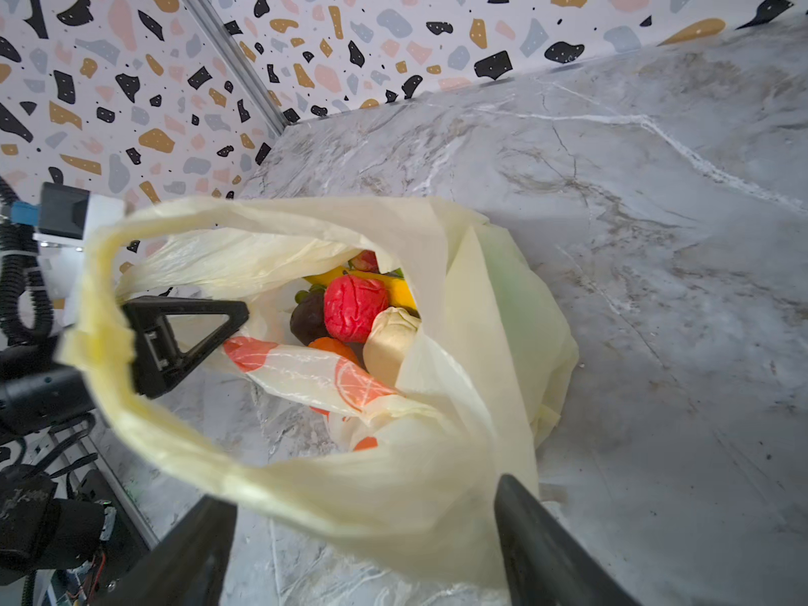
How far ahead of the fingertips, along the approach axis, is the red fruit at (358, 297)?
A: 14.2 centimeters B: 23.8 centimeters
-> B: 23.8 centimeters
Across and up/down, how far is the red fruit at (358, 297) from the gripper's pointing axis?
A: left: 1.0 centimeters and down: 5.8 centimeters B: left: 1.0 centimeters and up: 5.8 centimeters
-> A: left: 1.0 centimeters and down: 5.8 centimeters
